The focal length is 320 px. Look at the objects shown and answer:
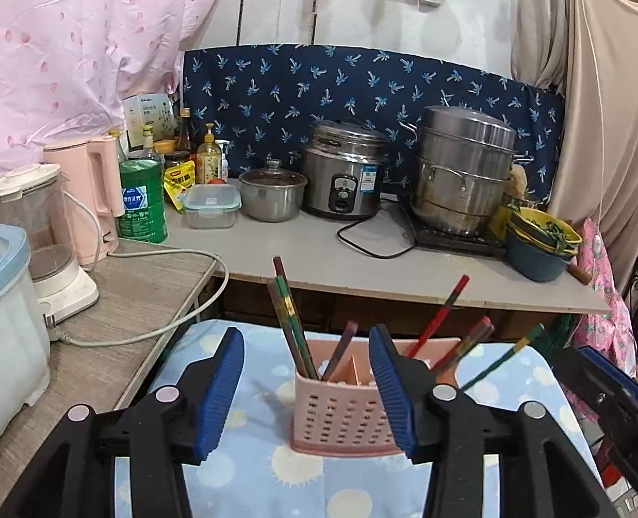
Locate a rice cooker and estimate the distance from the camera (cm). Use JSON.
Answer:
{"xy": [345, 176], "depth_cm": 82.2}

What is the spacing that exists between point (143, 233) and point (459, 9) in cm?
133.0

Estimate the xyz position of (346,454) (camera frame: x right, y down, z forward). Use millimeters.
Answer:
(36, 240, 335)

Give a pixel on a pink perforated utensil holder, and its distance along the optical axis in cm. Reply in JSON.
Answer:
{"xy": [341, 414], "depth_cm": 29.5}

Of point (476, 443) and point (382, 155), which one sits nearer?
point (476, 443)

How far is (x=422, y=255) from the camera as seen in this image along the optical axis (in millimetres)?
770

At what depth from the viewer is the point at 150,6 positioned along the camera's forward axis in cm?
60.6

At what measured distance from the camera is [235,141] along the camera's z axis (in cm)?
111.1

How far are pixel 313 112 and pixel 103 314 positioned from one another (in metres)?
0.904

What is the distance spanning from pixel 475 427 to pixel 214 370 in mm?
76

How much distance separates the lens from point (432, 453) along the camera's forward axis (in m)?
0.065

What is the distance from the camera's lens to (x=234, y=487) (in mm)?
282

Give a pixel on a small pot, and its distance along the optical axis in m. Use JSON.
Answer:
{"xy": [273, 194], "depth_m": 0.802}

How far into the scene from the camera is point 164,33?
71.5 centimetres

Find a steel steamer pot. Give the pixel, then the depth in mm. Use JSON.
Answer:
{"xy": [461, 178], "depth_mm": 705}

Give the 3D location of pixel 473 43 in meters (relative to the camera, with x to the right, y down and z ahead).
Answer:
(0.617, -0.831, 0.916)

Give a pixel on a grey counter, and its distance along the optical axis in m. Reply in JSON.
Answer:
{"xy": [356, 255], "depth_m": 0.730}

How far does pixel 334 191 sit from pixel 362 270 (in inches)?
10.53

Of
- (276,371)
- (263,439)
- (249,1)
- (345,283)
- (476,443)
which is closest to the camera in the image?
(476,443)

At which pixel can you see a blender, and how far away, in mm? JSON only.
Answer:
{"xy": [41, 235], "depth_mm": 404}

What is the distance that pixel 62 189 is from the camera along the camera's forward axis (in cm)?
39.2

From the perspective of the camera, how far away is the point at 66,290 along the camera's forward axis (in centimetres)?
39.5

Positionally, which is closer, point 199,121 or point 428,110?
point 428,110
